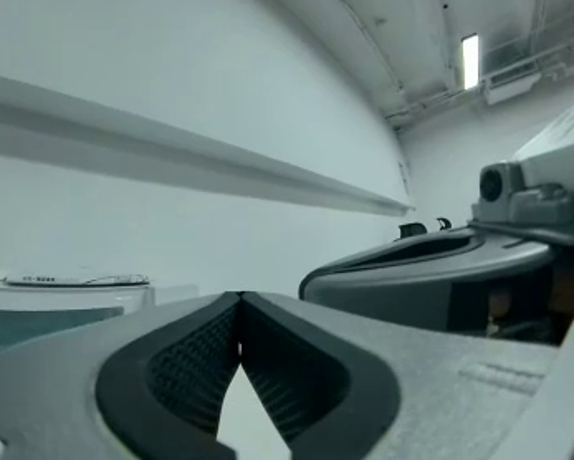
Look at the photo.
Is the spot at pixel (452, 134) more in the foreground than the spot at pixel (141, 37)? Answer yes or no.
no

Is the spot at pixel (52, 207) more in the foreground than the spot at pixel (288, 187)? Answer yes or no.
yes

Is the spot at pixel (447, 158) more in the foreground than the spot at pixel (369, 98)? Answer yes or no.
no

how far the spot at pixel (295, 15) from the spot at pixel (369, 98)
Roughly 1.84 metres.

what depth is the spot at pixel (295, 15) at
Close to 1.73 metres.

